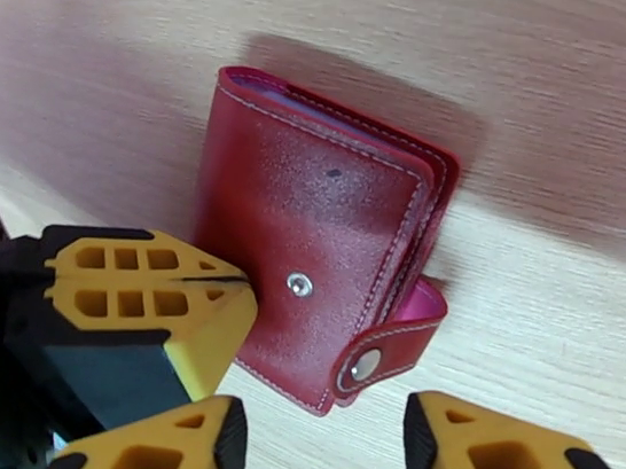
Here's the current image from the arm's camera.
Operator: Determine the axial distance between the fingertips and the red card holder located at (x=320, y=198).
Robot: 5.9 centimetres
